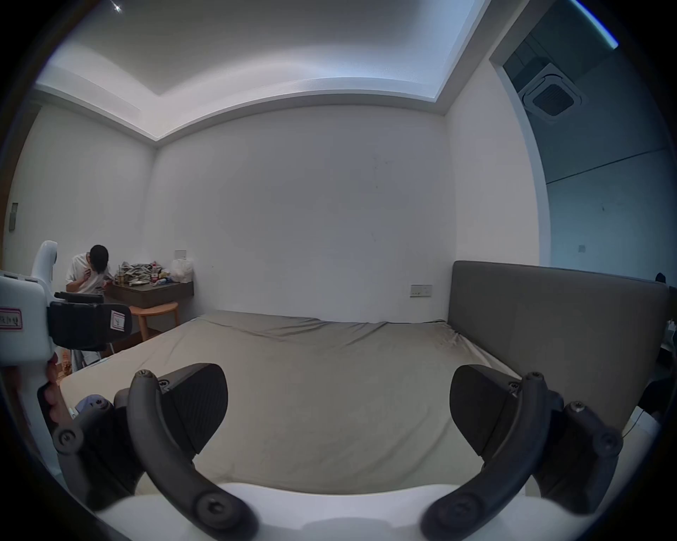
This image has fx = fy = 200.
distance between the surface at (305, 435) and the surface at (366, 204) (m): 1.4
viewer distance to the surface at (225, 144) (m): 1.5
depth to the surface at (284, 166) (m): 1.5
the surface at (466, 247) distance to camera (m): 1.3
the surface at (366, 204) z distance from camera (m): 1.4
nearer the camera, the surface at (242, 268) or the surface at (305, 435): surface at (305, 435)
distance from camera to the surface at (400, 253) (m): 1.5
